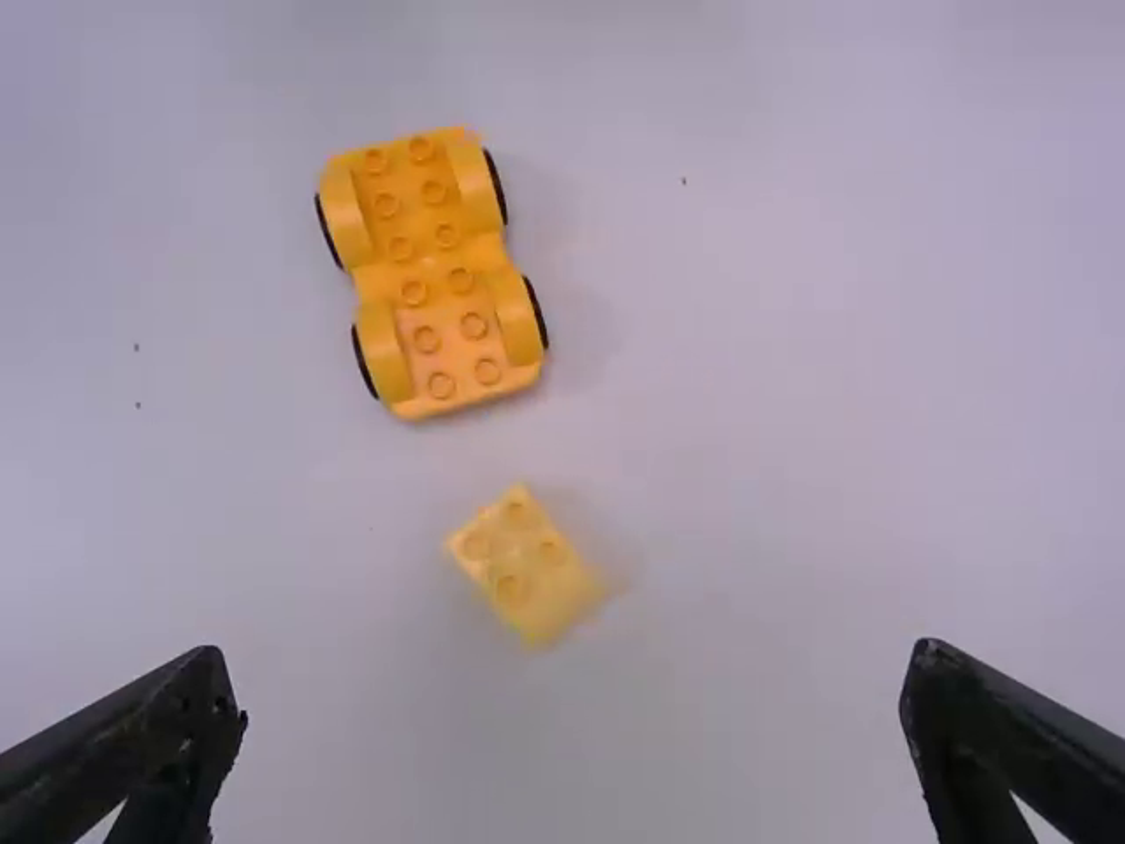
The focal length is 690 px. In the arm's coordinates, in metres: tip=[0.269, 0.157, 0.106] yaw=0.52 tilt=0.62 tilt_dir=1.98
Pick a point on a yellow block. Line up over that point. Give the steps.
Yellow block: pixel (528, 565)
Going straight down, the gripper lands at: (541, 606)
Offset right in the image: about -0.004 m
Offset up in the image: about 0.013 m
Image right, in the arm's axes = (cos(yaw), sin(yaw)) = (cos(0.52), sin(0.52)) = (0.868, 0.497)
Image up, in the arm's axes = (-sin(yaw), cos(yaw)) = (-0.497, 0.868)
Move = offset right * image right + offset up * image up = -0.004 * (0.868, 0.497) + 0.013 * (-0.497, 0.868) = (-0.010, 0.009) m
Target = tip + move = (0.269, 0.157) + (-0.010, 0.009) = (0.259, 0.166) m
Distance to move = sqrt((-0.010)^2 + 0.009^2) = 0.013 m
Lined up already (within 0.02 m)? 0.013 < 0.02, so yes
